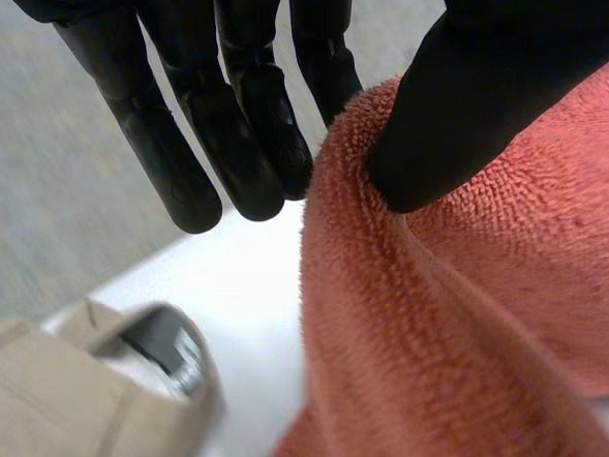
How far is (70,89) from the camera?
0.52 meters

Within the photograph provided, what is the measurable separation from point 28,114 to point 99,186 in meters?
0.12

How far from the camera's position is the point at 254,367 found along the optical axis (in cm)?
29.3

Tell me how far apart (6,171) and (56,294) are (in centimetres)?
18.1

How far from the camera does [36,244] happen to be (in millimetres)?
555

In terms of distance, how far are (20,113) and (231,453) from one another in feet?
1.65

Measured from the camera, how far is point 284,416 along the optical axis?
24.3 centimetres

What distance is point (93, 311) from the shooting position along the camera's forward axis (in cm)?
41.3

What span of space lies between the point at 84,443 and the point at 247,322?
0.493 ft

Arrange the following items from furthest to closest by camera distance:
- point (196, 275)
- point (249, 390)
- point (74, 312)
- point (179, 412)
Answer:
point (196, 275), point (74, 312), point (249, 390), point (179, 412)

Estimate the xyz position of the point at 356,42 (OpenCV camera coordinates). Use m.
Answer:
(0.084, -0.304, 0.658)

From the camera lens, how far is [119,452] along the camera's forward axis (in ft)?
0.70

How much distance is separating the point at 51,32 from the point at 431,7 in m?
0.59

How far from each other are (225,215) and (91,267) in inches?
8.17

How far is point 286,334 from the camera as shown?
310mm

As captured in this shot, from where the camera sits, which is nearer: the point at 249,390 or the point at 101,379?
the point at 101,379

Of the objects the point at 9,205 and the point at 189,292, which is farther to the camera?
the point at 9,205

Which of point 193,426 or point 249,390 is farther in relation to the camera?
point 249,390

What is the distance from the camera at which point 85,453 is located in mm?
215

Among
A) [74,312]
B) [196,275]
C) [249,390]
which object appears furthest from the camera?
[196,275]

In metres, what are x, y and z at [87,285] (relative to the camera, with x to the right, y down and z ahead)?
(-0.318, 0.084, 0.594)

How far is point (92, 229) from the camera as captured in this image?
577mm

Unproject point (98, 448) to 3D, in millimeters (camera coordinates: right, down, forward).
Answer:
(-109, 117, 215)
